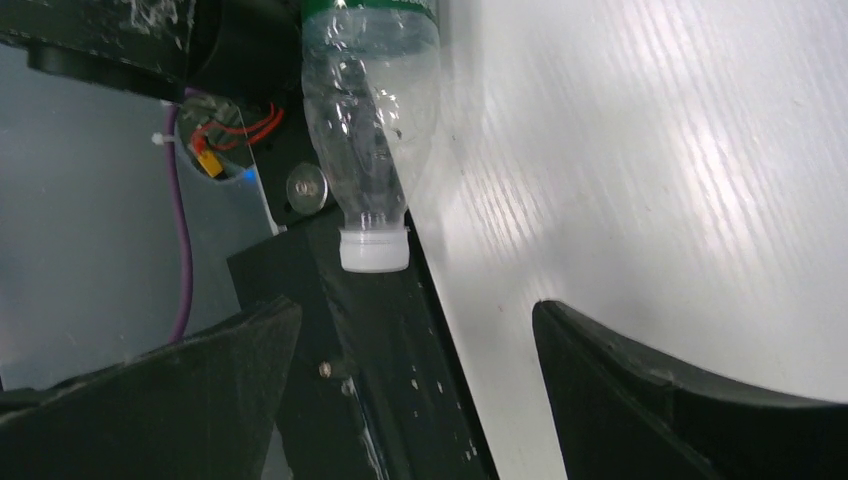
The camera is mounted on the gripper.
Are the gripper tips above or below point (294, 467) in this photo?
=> above
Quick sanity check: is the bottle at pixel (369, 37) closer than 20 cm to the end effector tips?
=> yep
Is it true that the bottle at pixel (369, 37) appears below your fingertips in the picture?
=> nope
